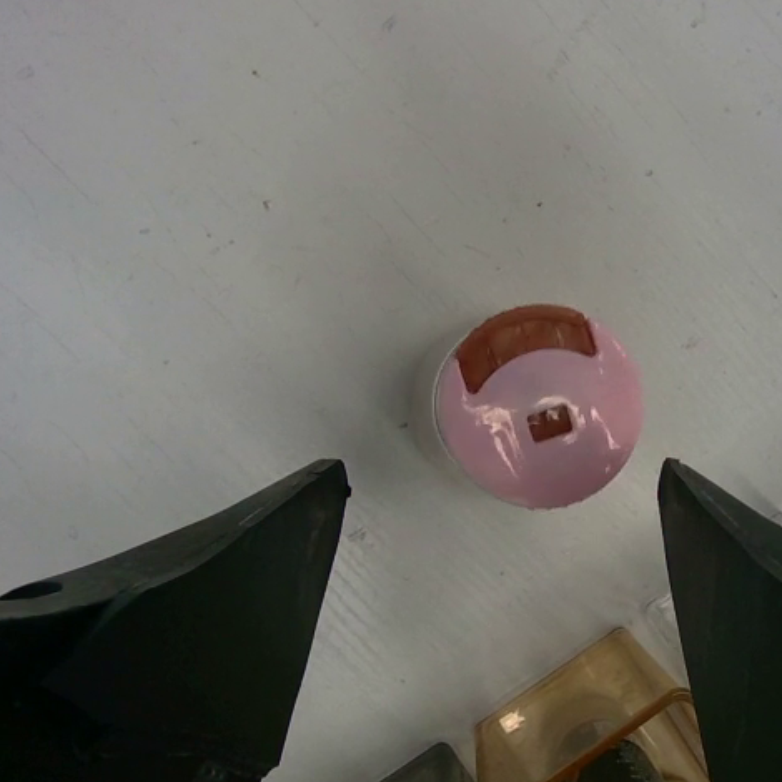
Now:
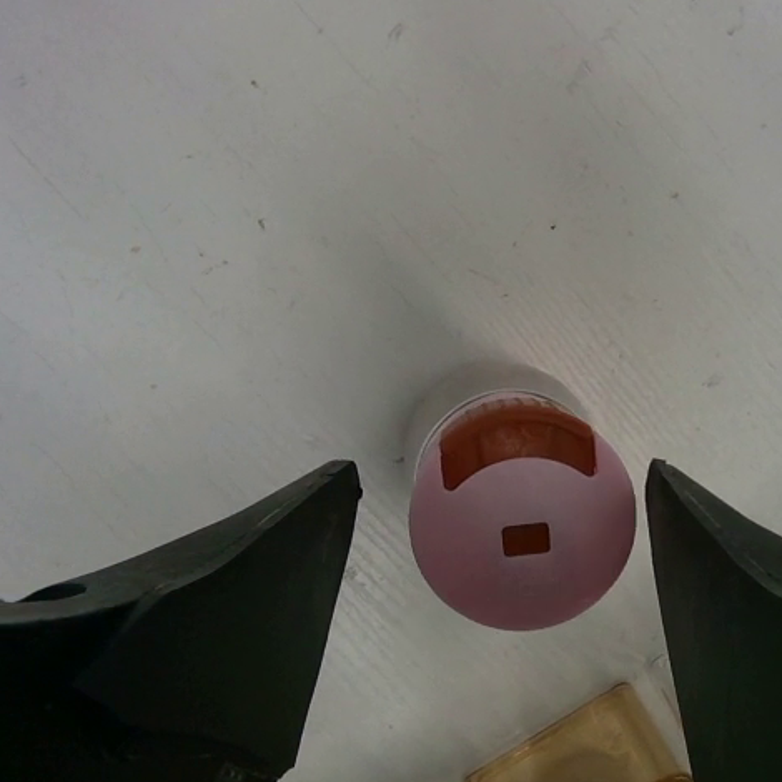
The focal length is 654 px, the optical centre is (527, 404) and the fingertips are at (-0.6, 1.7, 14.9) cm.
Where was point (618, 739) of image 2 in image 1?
[619, 673]
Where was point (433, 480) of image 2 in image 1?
[456, 389]
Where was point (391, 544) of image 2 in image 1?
[400, 507]
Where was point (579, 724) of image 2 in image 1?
[582, 666]
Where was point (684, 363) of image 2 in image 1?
[665, 327]
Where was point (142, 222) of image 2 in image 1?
[150, 205]
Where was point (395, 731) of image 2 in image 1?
[407, 685]
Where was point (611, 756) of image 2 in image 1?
[612, 693]
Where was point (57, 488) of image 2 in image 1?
[72, 463]
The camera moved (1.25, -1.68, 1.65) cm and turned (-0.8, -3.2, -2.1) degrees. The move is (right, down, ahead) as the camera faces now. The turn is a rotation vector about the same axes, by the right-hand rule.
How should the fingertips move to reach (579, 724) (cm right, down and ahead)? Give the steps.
Match in image 1: (582, 666)
Lens distortion: small
Corrected for the turn = (582, 666) rotated by (0.8, 3.2, 2.1) degrees = (609, 659)
Shift in y = 659 - 724 = -65 px
Pixels from centre = 659 - 404 = 255 px
Depth = (focal length × move down - pixels from centre × move ahead) / shift = (654 × (-1.68) - 255 × 1.65) / (-65) = (-1098.72 - 420.75) / (-65) = -1519.47 / (-65) = 23.4 cm
Right of the camera ≈ 1.9 cm
Down from the camera ≈ 11.6 cm
From the fingertips = (right, down, depth) - fingertips = (1.9, 11.6, 23.4) - (-0.6, 1.7, 14.9) = (2.5, 9.9, 8.5) cm
Between the fingers? no
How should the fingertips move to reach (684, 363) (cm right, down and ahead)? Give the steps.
Match in image 1: (665, 327)
Lens distortion: small
Corrected for the turn = (665, 327) rotated by (0.8, 3.2, 2.1) degrees = (707, 322)
Shift in y = 322 - 363 = -41 px
Pixels from centre = 322 - 404 = -82 px
Depth = (focal length × move down - pixels from centre × move ahead) / shift = (654 × (-1.68) - (-82) × 1.65) / (-41) = (-1098.72 - (-135.3)) / (-41) = -963.42 / (-41) = 23.5 cm
Right of the camera = (x - centre x) × depth / focal length = (684 - 527) × 23.5 / 654 = 5.6 cm
Down from the camera = (y - centre y) × depth / focal length = (363 - 404) × 23.5 / 654 = -1.5 cm
From the fingertips = (right, down, depth) - fingertips = (5.6, -1.5, 23.5) - (-0.6, 1.7, 14.9) = (6.2, -3.2, 8.6) cm
Between the fingers? no
